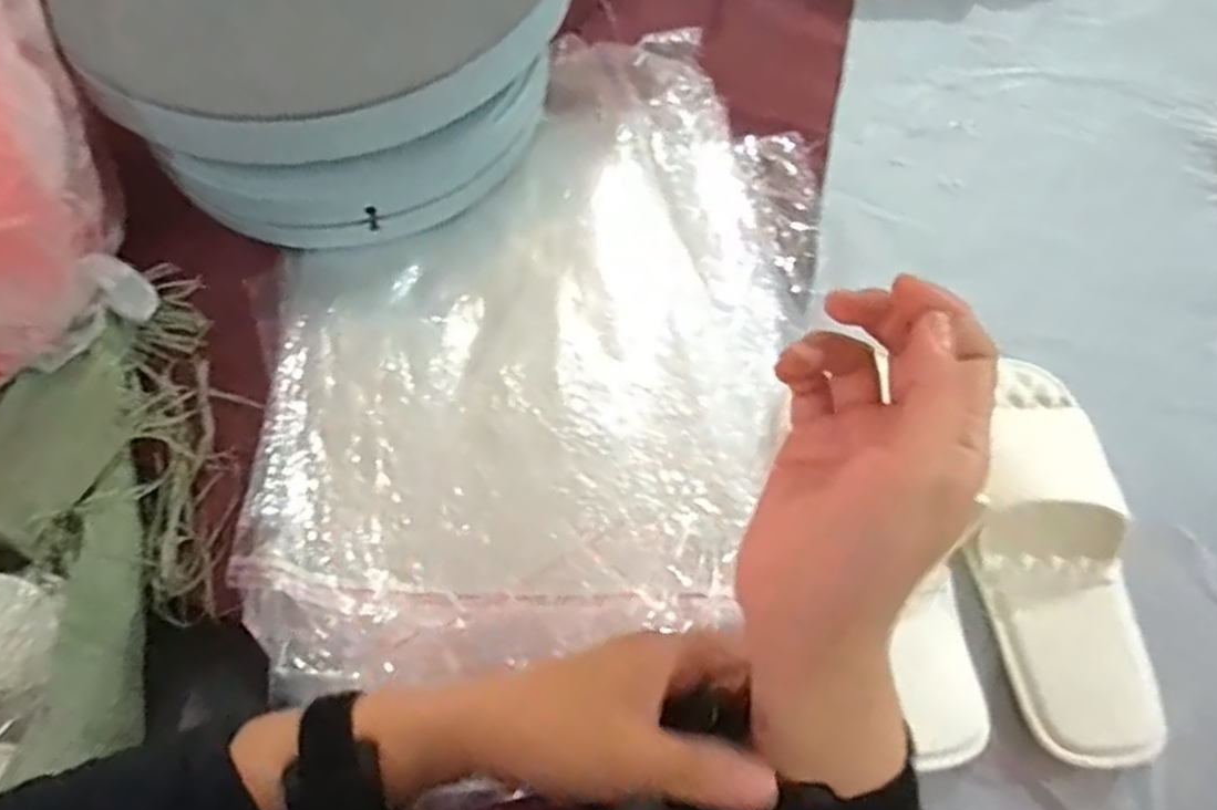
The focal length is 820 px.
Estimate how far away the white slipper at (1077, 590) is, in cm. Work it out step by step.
Edges: (1016, 359), (1088, 769)
True size parallel to the image plane ≈ 25.6 cm
Size in pixels = √((1088 - 1016)² + (769 - 359)²) = 416 px
Depth = focal length × true size / size in pixels = 820 × 25.6 / 416 = 50.5 cm
